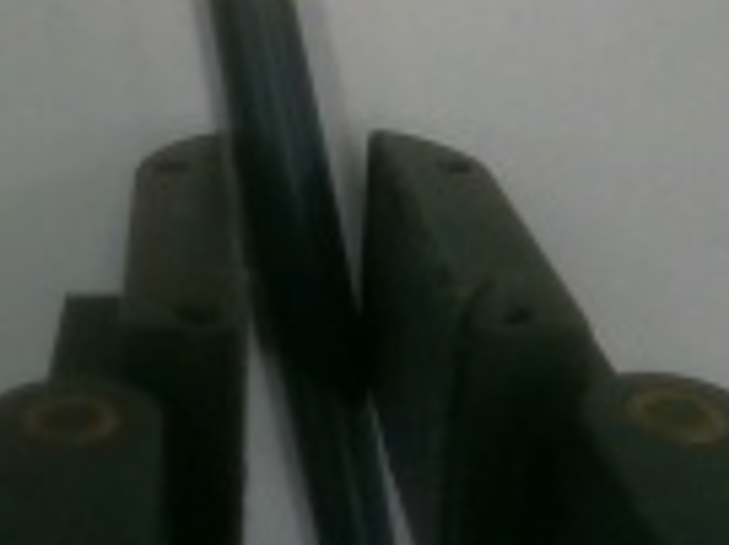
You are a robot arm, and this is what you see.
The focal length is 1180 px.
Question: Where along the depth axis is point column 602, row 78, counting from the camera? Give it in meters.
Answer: 0.114 meters.

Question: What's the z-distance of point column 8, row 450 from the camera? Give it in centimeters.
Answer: 6.2 centimeters.

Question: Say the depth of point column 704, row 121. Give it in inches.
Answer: 4.6 inches.

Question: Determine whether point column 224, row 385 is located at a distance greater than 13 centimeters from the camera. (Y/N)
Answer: N.

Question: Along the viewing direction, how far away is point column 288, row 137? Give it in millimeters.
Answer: 95 millimeters.

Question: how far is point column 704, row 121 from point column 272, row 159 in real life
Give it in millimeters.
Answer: 45 millimeters.

